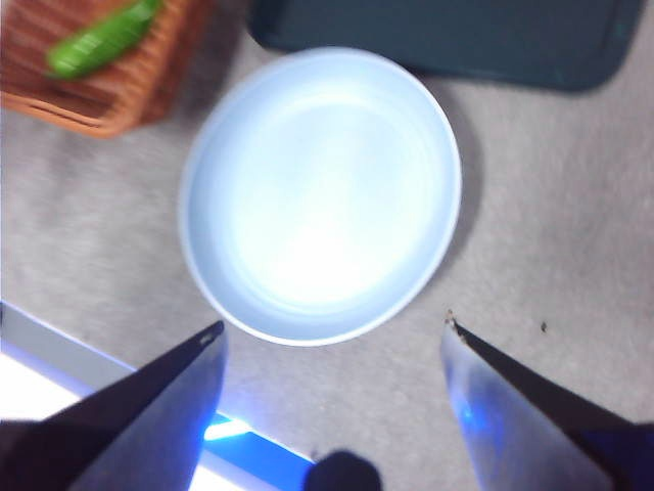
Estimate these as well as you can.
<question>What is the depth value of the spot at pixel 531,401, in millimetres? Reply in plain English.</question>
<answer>The z-distance from the camera to the spot at pixel 531,401 is 87 mm.</answer>
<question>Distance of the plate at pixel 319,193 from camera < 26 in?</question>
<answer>Yes</answer>
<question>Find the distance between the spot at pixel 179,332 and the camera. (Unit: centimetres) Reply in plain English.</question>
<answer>From the viewpoint of this photo, the spot at pixel 179,332 is 35.4 cm away.</answer>
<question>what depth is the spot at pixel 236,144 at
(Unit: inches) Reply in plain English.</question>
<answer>From the lens, the spot at pixel 236,144 is about 14.2 in away.</answer>
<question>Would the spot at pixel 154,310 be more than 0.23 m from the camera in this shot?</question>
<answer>Yes</answer>
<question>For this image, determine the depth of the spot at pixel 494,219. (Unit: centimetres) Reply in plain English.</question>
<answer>The camera is separated from the spot at pixel 494,219 by 28.6 cm.</answer>
